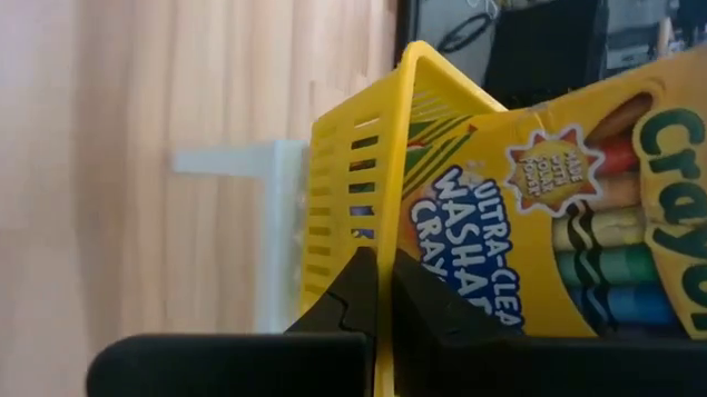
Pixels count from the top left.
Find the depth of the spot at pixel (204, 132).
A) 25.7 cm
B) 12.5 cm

A)

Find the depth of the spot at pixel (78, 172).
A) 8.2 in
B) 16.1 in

A)

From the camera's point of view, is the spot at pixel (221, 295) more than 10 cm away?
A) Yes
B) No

A)

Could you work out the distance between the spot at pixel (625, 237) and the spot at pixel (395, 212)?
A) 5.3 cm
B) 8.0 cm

A)

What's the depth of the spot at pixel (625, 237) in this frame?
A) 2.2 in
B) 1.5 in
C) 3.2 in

C)

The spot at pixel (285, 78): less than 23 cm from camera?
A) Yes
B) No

B)

